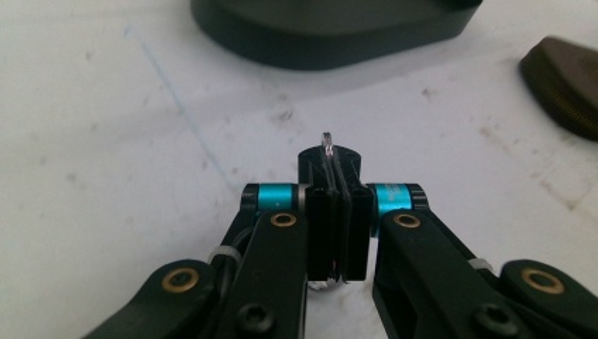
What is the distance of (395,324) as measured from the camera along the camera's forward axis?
0.07 m

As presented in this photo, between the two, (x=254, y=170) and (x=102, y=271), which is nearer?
(x=102, y=271)

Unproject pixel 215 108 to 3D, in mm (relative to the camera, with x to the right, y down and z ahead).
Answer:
(-50, -37, 182)

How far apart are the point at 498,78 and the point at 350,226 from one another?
10.56 inches

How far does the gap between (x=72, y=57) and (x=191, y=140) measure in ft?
0.32

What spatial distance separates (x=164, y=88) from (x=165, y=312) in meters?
0.16

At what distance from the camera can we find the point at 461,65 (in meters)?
0.27

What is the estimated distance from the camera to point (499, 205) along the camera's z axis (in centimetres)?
18.4

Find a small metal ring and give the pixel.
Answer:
(329, 141)

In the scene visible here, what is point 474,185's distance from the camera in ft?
0.62

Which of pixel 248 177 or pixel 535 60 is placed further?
pixel 535 60

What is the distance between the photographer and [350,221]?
0.275 ft

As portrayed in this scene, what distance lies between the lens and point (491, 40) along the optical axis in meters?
0.32

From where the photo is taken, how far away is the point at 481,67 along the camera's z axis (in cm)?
27.9

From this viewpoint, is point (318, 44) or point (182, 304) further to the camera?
point (318, 44)

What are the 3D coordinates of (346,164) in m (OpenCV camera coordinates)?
(0.015, -0.002, 0.100)

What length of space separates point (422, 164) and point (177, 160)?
0.14m

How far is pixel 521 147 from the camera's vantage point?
220mm
